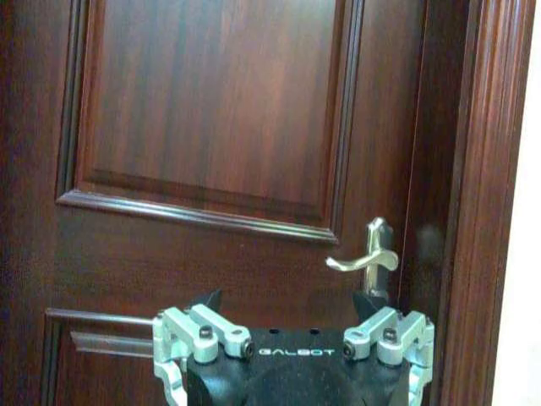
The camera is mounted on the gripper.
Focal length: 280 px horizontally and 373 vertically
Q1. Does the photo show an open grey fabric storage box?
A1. no

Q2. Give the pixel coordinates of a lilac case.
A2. not in the image

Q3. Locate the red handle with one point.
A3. not in frame

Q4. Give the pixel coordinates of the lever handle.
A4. (x=365, y=258)

